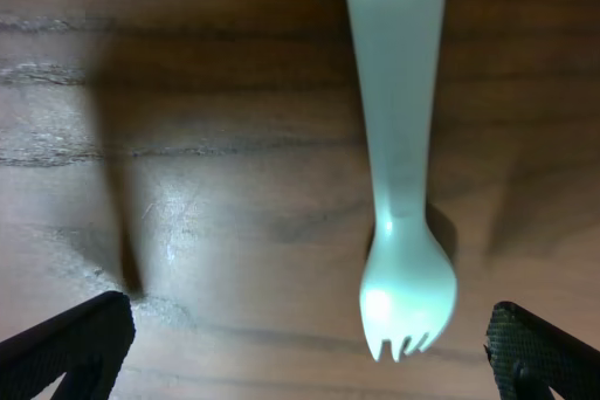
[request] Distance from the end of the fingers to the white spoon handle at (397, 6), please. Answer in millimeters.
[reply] 75
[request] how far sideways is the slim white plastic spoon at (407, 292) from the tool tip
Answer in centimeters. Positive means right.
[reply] 2.7
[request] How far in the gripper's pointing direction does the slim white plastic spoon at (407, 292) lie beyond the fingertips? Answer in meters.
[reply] 0.008
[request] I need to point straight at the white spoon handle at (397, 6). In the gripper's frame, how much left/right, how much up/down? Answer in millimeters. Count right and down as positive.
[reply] 17, -73
